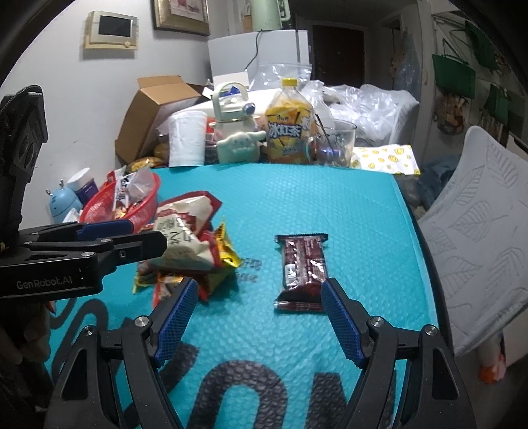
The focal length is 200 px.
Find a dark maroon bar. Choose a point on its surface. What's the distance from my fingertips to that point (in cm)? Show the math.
Where the fingertips would meet: at (261, 281), depth ≈ 12.9 cm
Dark maroon bar: at (304, 267), depth ≈ 21.1 cm
Ahead = object depth − fingertip depth = 21.1 − 12.9 = 8.2 cm
Right of the fingertips ≈ 4.6 cm
Down from the fingertips ≈ 0.9 cm
Distance = √(ahead² + right² + down²) = √(8.2² + 4.6² + 0.9²) = 9.4 cm
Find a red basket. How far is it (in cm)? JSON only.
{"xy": [145, 205], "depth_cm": 28.1}
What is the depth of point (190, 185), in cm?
38.5
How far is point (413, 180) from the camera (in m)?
0.346
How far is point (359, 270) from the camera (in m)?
0.222
